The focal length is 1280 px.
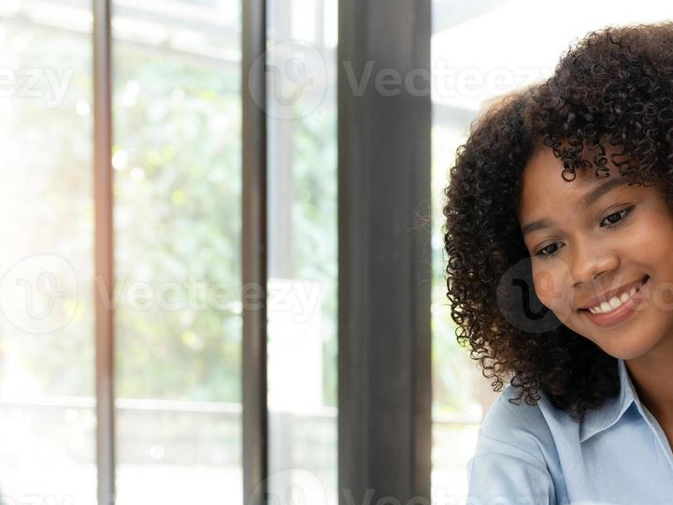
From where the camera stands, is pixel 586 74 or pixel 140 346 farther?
pixel 140 346

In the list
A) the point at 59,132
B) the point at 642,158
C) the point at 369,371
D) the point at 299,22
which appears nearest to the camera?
the point at 642,158

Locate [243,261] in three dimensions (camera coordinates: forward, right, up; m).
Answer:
(3.01, -0.22, -0.02)

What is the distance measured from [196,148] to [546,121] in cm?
193

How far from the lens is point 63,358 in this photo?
3.79m

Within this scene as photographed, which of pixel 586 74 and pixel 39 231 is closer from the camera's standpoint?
pixel 586 74

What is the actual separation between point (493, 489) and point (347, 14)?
1.38 meters

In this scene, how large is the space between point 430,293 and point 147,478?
46.0 inches

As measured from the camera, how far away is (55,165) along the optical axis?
3912 millimetres

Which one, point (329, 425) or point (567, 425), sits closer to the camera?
point (567, 425)

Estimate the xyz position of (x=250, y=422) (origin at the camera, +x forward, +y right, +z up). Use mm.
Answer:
(2952, -201, -395)

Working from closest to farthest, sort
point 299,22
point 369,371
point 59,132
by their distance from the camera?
point 369,371 → point 299,22 → point 59,132

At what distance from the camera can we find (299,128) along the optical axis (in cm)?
294

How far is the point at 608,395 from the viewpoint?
144cm

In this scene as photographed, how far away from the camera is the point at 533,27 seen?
2638mm

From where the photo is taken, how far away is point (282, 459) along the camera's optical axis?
2909 millimetres

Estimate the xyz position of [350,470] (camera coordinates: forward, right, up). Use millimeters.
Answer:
(2443, 28, -421)

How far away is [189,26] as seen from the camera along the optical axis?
332 centimetres

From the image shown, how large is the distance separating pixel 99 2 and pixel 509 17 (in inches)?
56.8

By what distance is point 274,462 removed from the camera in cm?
293

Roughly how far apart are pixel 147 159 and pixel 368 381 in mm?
1232

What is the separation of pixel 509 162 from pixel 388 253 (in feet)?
3.26

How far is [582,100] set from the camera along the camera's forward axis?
1418 mm
